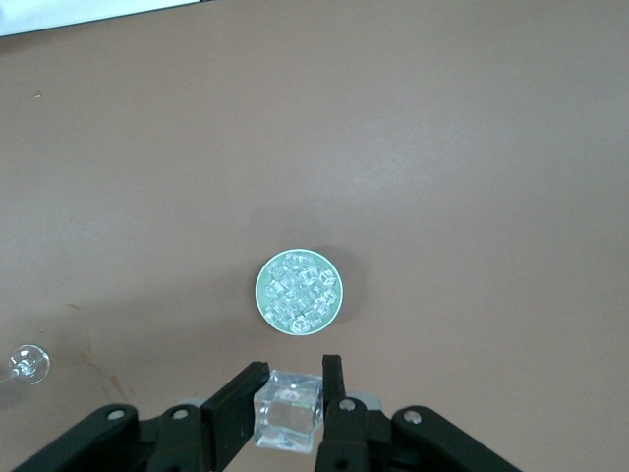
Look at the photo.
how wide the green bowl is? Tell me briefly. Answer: Approximately 13.8cm.
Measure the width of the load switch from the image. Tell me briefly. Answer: I can't see the load switch here.
